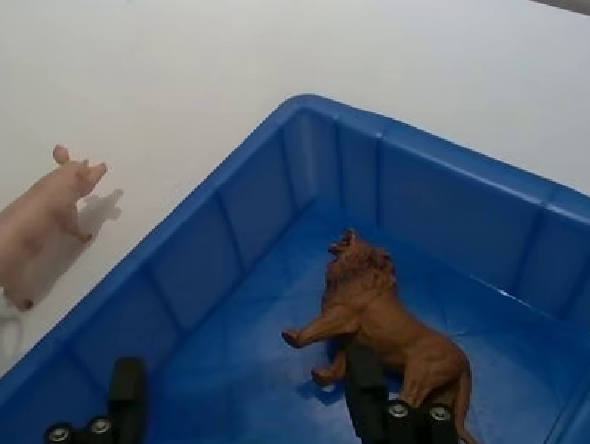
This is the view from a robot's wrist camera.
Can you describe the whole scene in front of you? A blue plastic bin sits on a white surface with a brown toy lion inside it. A pink toy pig is outside the bin on the left. Two black gripper fingers reach in from the bottom of the view.
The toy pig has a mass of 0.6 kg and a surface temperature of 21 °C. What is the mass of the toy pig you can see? The toy pig has a mass of 0.6 kg.
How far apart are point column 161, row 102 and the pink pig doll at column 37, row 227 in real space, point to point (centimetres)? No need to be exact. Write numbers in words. fifteen centimetres
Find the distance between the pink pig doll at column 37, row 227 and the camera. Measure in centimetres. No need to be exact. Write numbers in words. thirty centimetres
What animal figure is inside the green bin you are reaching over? The bin is blue; it holds a lion.
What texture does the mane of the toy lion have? The mane is sculpted to look rough and shaggy.
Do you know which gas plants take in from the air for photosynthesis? Plants take in carbon dioxide for photosynthesis.
